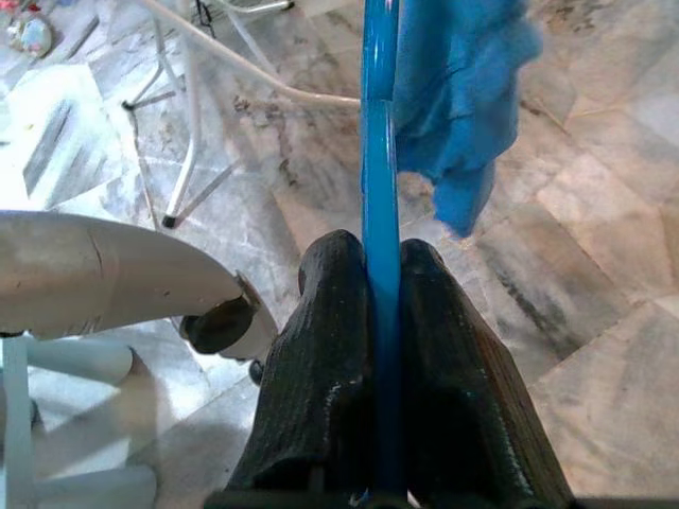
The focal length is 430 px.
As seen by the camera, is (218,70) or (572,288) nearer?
(572,288)

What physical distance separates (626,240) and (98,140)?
1243 mm

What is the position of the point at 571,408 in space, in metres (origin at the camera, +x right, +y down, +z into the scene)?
(0.345, 0.235, 0.636)

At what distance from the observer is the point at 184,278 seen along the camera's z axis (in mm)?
385

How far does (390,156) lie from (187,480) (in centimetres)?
80.2

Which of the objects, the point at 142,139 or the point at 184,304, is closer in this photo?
the point at 184,304

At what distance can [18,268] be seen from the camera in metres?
0.28

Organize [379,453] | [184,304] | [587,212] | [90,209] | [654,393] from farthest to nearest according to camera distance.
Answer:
[90,209]
[587,212]
[654,393]
[184,304]
[379,453]

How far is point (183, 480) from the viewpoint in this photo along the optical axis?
28.68 inches

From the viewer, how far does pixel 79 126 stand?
3.911ft

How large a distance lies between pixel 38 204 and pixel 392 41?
1275mm

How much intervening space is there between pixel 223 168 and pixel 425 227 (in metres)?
0.49

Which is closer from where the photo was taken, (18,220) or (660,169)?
(18,220)

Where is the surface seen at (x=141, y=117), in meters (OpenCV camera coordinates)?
(-0.530, -0.357, 1.137)

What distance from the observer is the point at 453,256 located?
2.538ft

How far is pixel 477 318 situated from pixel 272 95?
1062mm

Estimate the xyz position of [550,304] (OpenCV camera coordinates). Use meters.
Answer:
(0.347, 0.089, 0.705)

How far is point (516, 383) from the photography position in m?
0.06

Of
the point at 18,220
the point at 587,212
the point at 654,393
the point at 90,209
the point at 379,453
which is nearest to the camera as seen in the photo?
the point at 379,453

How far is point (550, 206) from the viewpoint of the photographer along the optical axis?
30.58 inches

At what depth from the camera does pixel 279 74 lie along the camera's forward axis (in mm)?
1068

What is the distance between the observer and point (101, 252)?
12.62 inches

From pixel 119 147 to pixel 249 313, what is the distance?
34.12 inches
